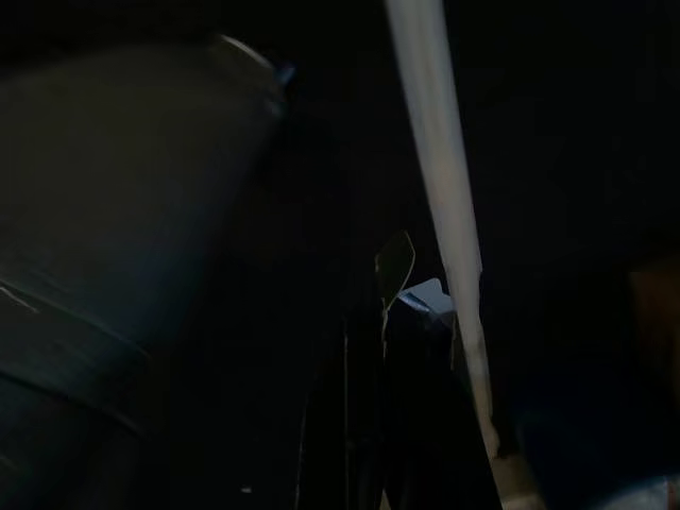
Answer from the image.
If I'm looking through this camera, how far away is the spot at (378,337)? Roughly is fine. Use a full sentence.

The spot at (378,337) lies at roughly 8 cm from the camera.

